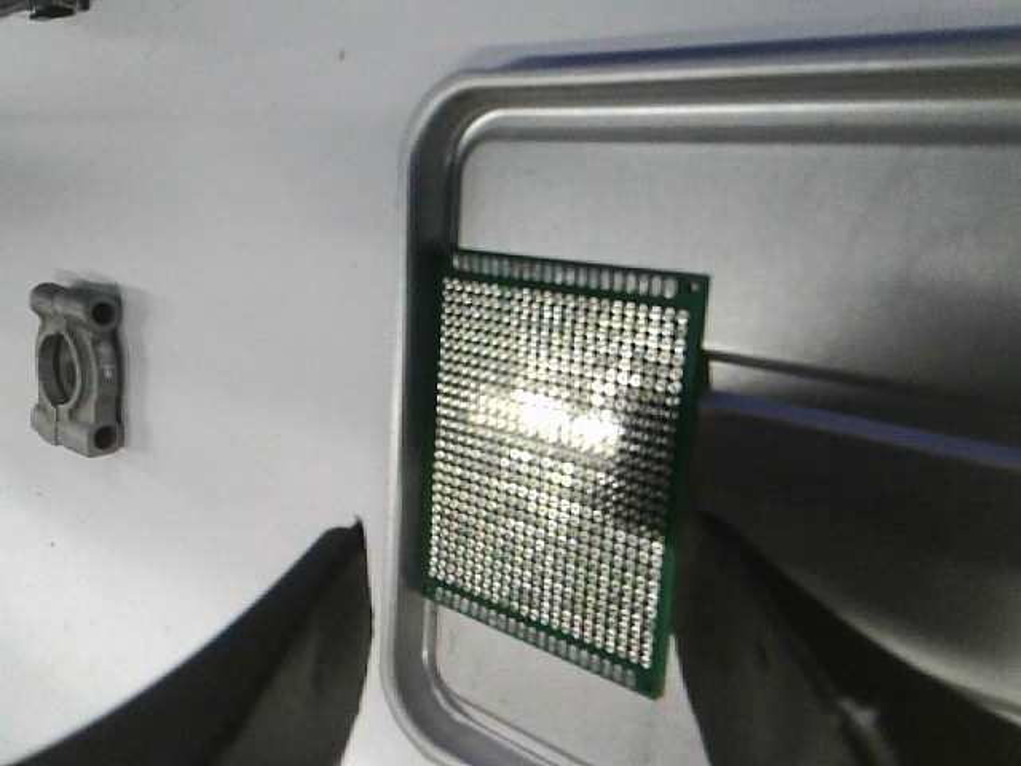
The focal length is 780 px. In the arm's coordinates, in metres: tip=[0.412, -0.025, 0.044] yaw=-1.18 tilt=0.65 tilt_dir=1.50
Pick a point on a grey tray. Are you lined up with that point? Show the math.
Grey tray: pixel (838, 182)
Spot straight below the gripper: (633, 520)
Offset right in the image ≈ 0.035 m
Offset up in the image ≈ 0.058 m
Image right, in the arm's axes = (cos(yaw), sin(yaw)) = (cos(-1.18), sin(-1.18)) = (0.381, -0.925)
Image up, in the arm's axes = (-sin(yaw), cos(yaw)) = (0.925, 0.381)
Move = offset right * image right + offset up * image up = 0.035 * (0.381, -0.925) + 0.058 * (0.925, 0.381) = (0.067, -0.010) m
New position = tip + move = (0.412, -0.025) + (0.067, -0.010) = (0.479, -0.035) m
Length of the move = sqrt(0.067^2 + (-0.010)^2) = 0.068 m
Lined up (within 0.02 m)? 0.068 >= 0.02, so no
